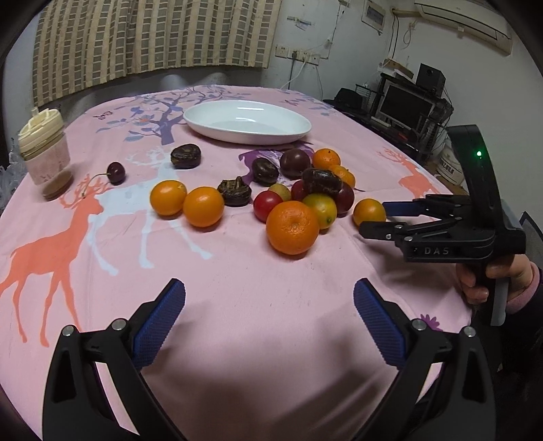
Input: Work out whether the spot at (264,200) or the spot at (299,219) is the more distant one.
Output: The spot at (264,200).
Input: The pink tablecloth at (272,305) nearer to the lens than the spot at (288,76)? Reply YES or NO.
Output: YES.
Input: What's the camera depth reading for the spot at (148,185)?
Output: 22.6 cm.
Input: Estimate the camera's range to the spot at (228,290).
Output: 15.0 cm.
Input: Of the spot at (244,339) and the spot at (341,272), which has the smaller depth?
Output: The spot at (244,339).
